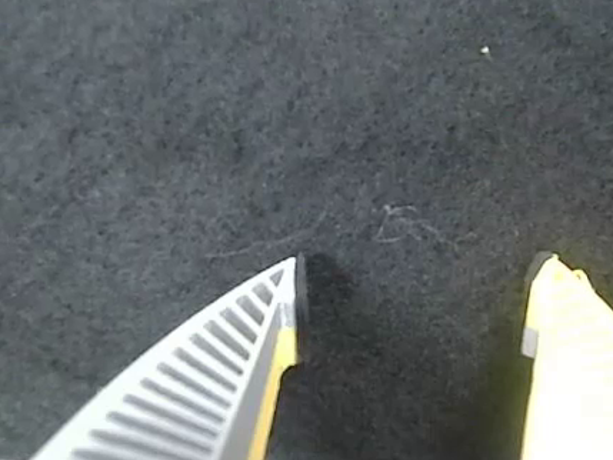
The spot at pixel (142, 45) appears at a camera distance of 153 millimeters.
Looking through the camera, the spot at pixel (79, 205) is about 161 millimeters away.
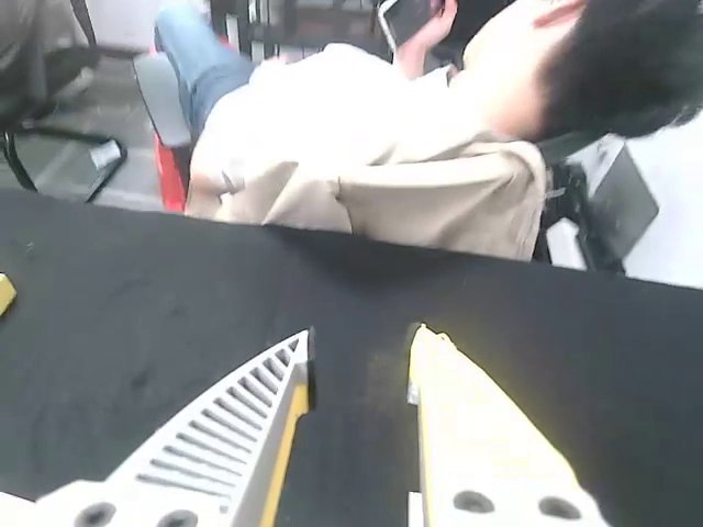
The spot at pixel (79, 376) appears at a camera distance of 466 millimeters.
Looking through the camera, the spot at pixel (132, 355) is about 484 millimeters away.
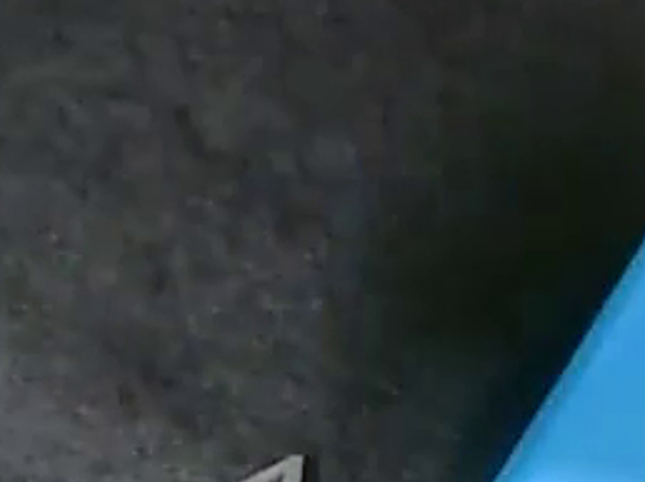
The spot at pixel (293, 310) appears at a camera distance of 111 millimeters.
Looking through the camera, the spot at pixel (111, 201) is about 111 millimeters away.
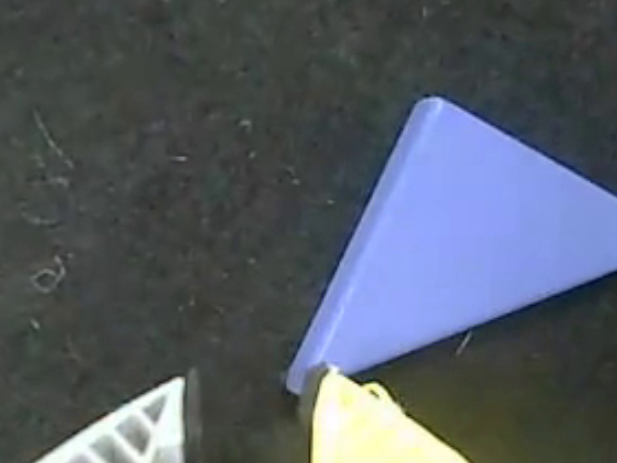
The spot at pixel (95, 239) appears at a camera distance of 144 millimeters.
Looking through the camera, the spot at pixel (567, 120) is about 164 millimeters away.
